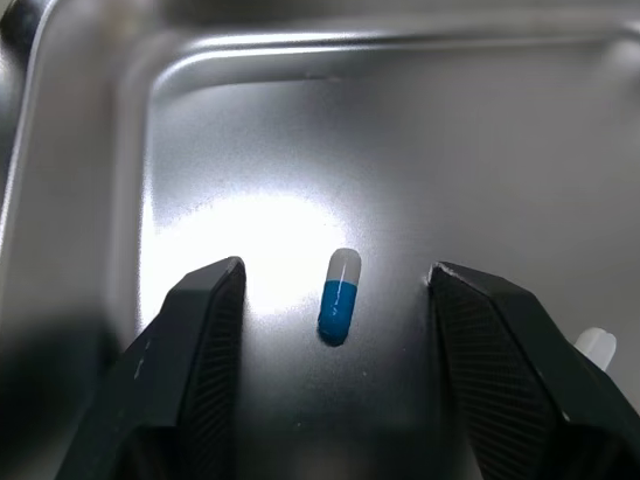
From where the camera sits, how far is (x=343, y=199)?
114 millimetres

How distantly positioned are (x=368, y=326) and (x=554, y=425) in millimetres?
47

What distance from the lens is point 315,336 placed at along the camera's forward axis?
0.328 feet

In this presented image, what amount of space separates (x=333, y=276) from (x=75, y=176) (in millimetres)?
60

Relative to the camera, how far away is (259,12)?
0.12 metres

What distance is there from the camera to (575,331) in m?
0.10

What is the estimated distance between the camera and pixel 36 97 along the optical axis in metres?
0.09

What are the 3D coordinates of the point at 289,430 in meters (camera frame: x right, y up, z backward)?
(-0.006, -0.039, -0.091)

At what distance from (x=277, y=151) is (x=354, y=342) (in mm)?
52

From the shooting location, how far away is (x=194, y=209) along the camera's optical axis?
109 mm

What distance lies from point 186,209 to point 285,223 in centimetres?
2.4

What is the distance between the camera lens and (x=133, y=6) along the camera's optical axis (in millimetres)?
111

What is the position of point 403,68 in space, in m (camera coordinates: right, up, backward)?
(0.024, 0.050, -0.134)

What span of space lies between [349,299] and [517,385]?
1.58 inches

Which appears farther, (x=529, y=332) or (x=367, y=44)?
(x=367, y=44)

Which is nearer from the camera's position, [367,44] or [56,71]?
[56,71]

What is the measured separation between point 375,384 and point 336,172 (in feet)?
0.17

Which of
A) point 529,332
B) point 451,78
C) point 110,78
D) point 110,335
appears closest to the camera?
point 529,332

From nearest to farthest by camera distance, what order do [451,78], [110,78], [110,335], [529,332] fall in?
[529,332] → [110,335] → [110,78] → [451,78]

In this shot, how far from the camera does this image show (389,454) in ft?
0.30

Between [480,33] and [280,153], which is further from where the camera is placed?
[480,33]

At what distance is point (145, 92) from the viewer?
0.12m

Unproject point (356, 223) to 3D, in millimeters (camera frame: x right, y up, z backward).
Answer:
(9, 4, -112)
